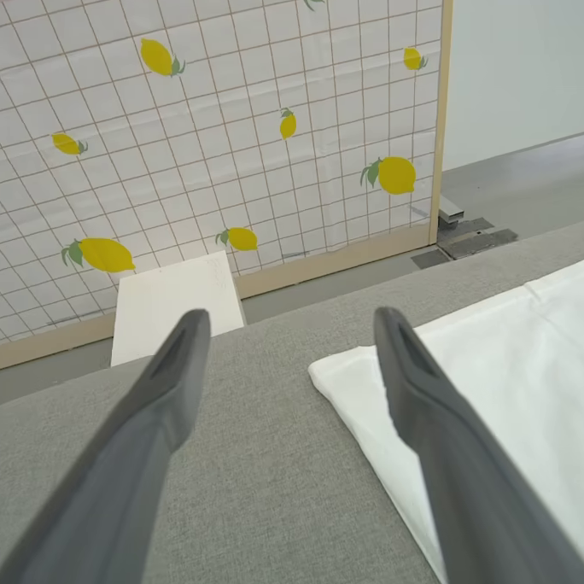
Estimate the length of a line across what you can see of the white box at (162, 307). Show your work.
Real size ≈ 21.5 cm
Edges: (115, 322), (235, 286)
Apparent size = √((235 - 115)² + (322 - 286)²) = 125 px
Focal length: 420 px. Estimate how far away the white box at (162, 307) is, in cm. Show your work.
Depth = focal length · real size / apparent size = 420 · 21.5 / 125 = 72.2 cm
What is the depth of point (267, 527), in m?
0.219
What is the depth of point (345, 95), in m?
0.704
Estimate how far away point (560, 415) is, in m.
0.234
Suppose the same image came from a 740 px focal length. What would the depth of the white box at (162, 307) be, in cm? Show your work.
Depth = focal length · real size / apparent size = 740 · 21.5 / 125 = 127.3 cm
